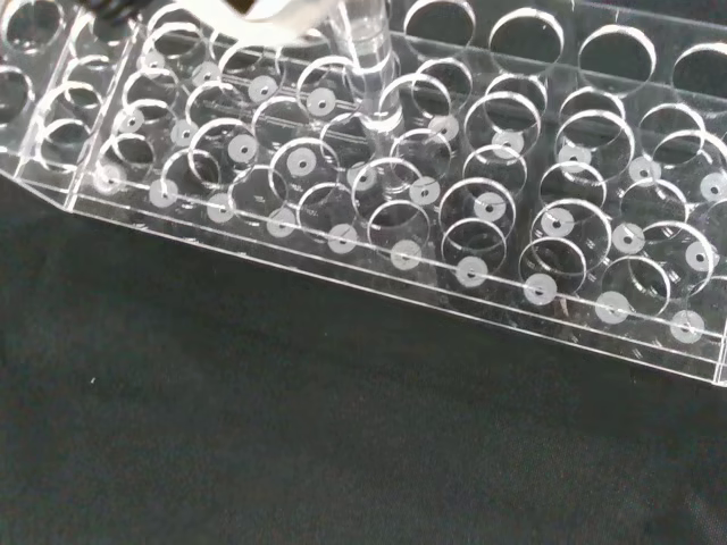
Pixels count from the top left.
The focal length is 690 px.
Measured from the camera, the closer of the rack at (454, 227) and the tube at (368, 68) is the tube.
